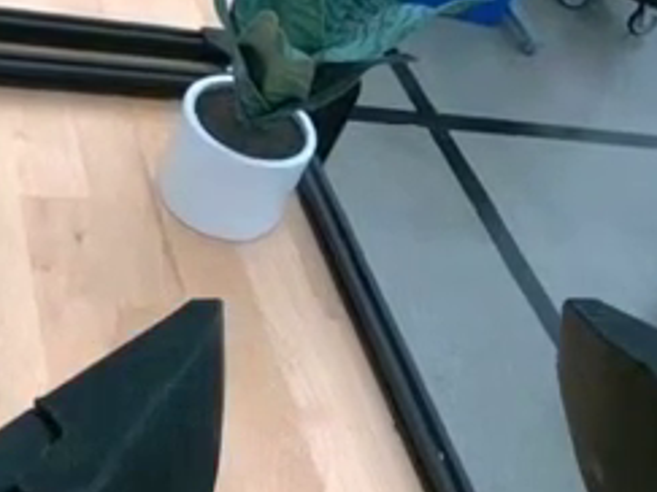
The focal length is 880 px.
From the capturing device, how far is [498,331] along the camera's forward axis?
194.1 cm

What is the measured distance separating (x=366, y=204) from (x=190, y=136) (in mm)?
1518

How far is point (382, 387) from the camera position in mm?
568

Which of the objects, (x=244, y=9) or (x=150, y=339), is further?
(x=244, y=9)

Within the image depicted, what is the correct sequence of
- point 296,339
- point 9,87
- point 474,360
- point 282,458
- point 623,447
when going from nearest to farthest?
point 623,447 < point 282,458 < point 296,339 < point 9,87 < point 474,360

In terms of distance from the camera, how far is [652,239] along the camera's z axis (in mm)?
2427

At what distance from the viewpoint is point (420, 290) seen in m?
1.937

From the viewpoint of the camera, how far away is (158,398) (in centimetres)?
7.7

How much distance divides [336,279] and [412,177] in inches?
63.92

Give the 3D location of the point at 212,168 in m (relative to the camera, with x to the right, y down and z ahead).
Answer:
(-0.076, -0.051, 0.568)

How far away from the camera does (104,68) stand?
0.657 m

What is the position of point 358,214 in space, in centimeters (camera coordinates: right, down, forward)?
(6.7, -7.5, 203.4)

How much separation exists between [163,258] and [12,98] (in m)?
0.174

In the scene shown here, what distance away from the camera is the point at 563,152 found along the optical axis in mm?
2580

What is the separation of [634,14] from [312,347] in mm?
3302

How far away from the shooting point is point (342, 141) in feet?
7.278

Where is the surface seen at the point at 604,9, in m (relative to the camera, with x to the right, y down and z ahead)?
(1.108, -0.955, 3.487)

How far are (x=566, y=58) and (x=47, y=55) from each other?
2.674 m

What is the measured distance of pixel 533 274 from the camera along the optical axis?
212.0cm

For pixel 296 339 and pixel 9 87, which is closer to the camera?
pixel 296 339

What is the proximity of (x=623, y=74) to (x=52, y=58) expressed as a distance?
2807 millimetres

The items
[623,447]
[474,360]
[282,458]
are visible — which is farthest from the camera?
[474,360]
